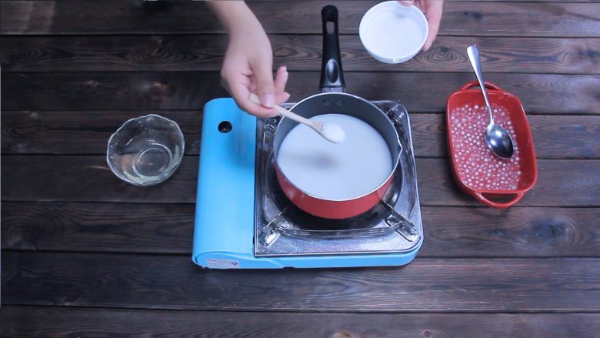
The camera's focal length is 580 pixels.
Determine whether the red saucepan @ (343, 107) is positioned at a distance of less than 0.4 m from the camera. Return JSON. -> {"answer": false}
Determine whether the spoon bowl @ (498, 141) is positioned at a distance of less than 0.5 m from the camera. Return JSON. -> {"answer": false}
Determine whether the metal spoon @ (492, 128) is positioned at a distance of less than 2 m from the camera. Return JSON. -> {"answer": true}
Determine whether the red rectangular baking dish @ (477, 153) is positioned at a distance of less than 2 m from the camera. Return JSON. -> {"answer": true}
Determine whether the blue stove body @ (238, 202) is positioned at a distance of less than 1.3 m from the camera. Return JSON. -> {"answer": true}
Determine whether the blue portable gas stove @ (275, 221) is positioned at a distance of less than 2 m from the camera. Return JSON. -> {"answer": true}
